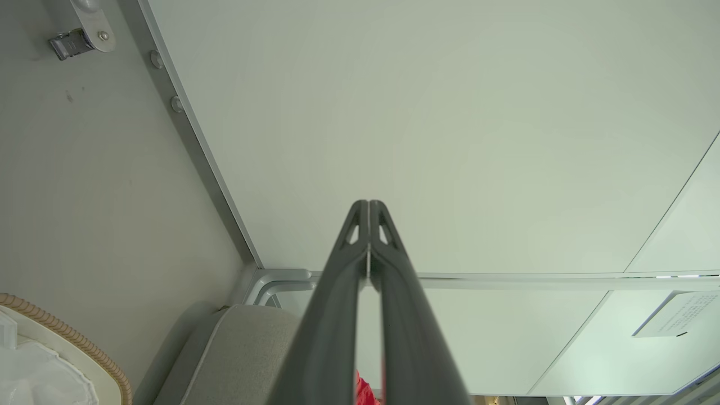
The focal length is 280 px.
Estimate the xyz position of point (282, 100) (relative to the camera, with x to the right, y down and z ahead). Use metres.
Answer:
(-0.165, -0.193, 0.575)

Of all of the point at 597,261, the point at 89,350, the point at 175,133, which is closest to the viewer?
the point at 89,350

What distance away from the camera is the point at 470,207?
2.280 ft

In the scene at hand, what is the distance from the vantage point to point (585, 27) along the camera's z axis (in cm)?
43.7

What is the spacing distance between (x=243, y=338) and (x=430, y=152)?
586mm

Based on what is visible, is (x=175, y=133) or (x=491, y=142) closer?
(x=491, y=142)

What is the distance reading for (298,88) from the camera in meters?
0.56

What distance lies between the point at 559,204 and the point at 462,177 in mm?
253

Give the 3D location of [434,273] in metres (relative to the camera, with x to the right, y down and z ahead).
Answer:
(0.236, 0.258, 0.867)

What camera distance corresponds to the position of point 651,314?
0.88 m

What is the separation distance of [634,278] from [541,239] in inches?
14.17

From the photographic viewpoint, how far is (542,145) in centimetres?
57.2

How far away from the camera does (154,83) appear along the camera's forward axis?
59.5 cm

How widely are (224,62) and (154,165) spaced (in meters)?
0.28

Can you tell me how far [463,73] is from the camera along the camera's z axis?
50.7 centimetres

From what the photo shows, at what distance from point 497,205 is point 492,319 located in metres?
0.53

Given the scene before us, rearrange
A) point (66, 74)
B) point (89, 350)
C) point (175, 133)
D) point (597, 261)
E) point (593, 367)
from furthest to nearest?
point (593, 367) → point (597, 261) → point (175, 133) → point (66, 74) → point (89, 350)

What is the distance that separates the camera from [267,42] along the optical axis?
20.05 inches

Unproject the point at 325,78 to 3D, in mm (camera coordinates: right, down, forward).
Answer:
(-69, -225, 541)

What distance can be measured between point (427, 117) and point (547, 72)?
225 mm

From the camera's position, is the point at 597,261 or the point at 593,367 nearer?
the point at 597,261

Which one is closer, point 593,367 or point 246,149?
point 246,149

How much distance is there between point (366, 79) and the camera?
534 millimetres
